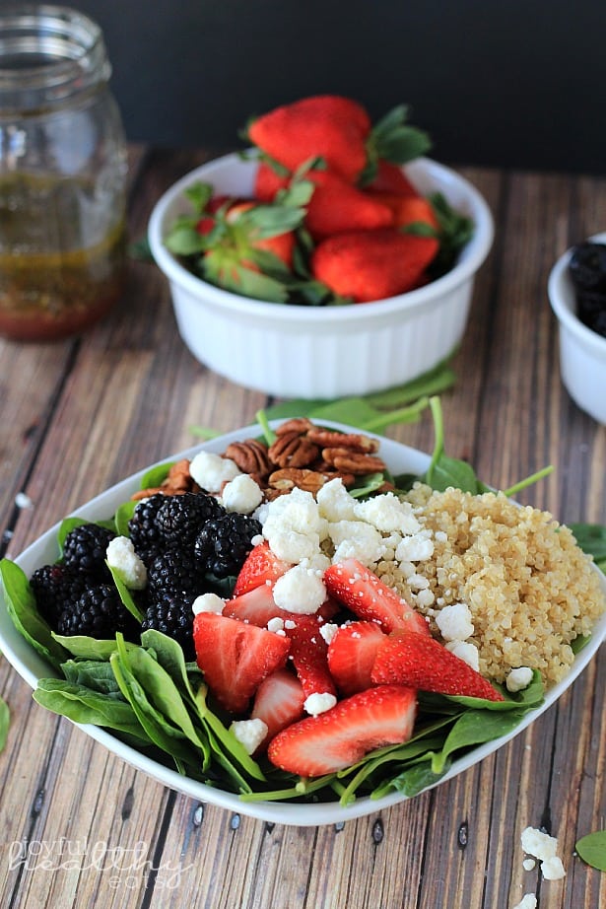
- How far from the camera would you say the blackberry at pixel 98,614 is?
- 52.6 cm
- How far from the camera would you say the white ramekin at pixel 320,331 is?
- 66.0 cm
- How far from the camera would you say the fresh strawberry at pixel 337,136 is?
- 67.0 cm
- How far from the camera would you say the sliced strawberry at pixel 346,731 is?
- 48.6 cm
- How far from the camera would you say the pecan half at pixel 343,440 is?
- 58.0 cm
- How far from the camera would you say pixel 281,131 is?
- 67.4 cm
